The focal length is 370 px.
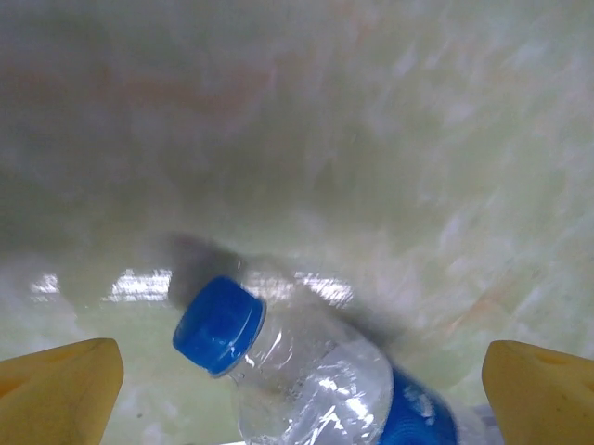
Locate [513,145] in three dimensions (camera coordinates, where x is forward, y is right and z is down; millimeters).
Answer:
(188, 112, -40)

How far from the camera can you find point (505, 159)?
0.617ft

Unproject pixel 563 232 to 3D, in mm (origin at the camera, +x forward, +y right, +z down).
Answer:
(219, 162, 6)

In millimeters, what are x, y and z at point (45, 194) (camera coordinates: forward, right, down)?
(118, -82, -9)

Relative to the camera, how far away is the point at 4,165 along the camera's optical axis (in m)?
0.112

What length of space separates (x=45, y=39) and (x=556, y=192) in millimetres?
249

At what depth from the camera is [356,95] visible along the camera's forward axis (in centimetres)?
14.9

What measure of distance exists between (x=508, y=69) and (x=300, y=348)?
162mm

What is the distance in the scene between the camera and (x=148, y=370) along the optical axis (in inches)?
5.70

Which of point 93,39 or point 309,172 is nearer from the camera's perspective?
point 93,39

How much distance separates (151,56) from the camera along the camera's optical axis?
120mm

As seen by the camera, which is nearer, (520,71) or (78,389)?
(78,389)

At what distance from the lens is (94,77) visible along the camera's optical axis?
0.378 ft

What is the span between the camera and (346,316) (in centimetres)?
17.4

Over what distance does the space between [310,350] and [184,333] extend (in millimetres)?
49

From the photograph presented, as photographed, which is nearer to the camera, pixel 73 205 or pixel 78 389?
pixel 78 389

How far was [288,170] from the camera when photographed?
146mm

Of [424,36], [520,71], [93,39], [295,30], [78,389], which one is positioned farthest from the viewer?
[520,71]

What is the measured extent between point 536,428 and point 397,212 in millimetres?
108

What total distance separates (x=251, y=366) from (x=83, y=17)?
126 mm

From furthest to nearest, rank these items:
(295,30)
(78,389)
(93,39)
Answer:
(295,30), (93,39), (78,389)

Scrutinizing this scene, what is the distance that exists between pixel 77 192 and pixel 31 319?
0.156 feet

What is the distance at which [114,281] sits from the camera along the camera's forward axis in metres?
0.132
